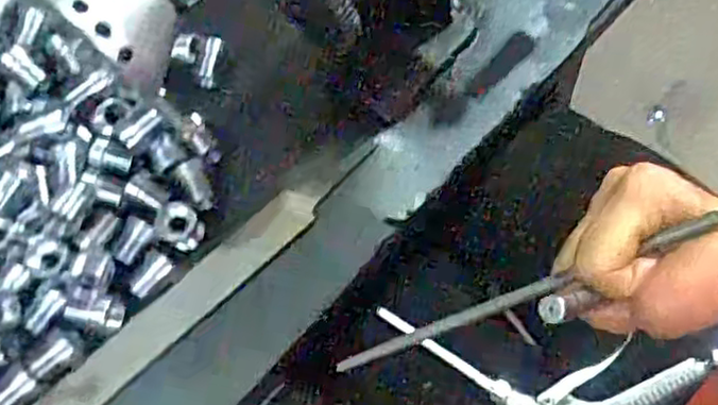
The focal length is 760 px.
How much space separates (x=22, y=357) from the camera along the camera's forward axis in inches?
15.65

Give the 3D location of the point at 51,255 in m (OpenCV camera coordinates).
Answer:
(-0.157, 0.028, 0.413)

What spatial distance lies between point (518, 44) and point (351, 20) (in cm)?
10.2

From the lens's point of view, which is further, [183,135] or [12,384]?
[183,135]

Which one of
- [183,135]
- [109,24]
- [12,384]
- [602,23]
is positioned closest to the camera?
[109,24]

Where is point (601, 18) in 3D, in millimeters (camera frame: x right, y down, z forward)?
(155, -117, 473)

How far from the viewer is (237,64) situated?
45.2 cm

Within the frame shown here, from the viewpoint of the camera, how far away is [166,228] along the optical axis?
0.407m

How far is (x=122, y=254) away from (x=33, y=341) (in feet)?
0.198

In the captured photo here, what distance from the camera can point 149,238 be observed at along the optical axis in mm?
406

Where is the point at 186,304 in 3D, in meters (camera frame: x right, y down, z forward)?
(-0.089, 0.054, 0.408)

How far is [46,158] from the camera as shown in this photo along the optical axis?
435 millimetres

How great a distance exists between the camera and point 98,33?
26.2cm

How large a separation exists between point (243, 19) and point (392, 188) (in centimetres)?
12.8

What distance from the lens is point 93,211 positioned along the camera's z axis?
0.413m

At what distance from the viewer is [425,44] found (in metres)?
0.452

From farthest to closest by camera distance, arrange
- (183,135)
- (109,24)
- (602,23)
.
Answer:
1. (602,23)
2. (183,135)
3. (109,24)

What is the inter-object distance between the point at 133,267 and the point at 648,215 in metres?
0.260

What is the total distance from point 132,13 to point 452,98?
0.222 meters

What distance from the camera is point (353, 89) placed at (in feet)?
1.484

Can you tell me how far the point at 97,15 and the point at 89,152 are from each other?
18.6cm

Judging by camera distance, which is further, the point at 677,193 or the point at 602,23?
the point at 602,23

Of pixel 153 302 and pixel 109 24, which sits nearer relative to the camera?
pixel 109 24
